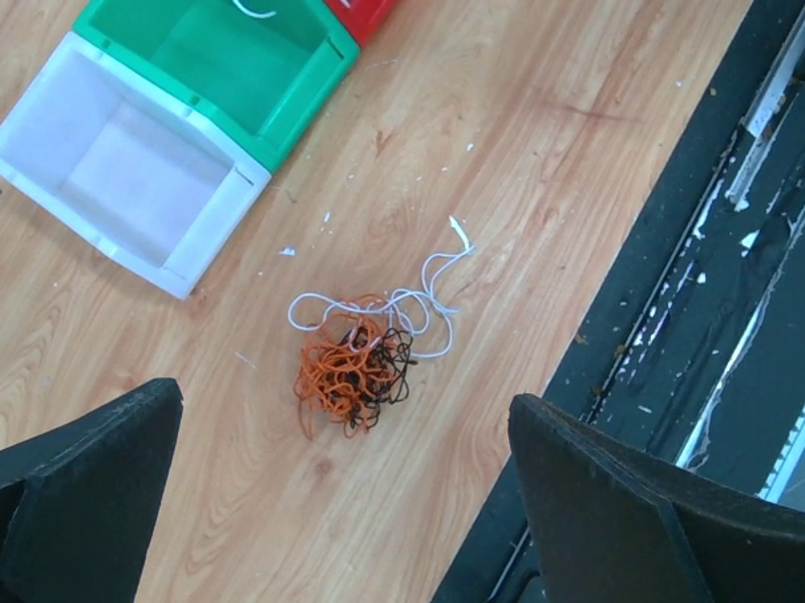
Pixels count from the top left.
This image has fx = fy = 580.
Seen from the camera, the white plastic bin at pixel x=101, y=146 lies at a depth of fifty centimetres.
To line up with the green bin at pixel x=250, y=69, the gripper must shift left.
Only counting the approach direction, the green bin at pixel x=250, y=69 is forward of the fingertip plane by forty centimetres.
